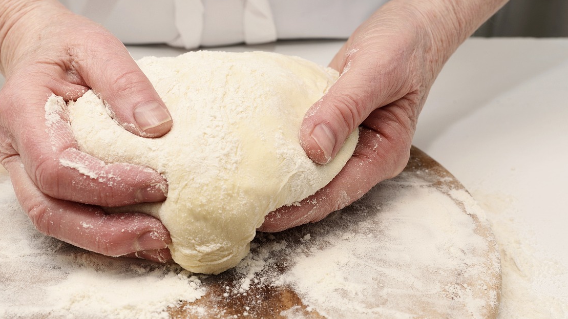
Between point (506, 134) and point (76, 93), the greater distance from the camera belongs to point (506, 134).
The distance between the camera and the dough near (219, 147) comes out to 15.8 inches.
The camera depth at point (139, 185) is 15.5 inches.
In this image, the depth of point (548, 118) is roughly 22.9 inches.
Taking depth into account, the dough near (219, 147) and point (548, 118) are 11.8 inches apart.
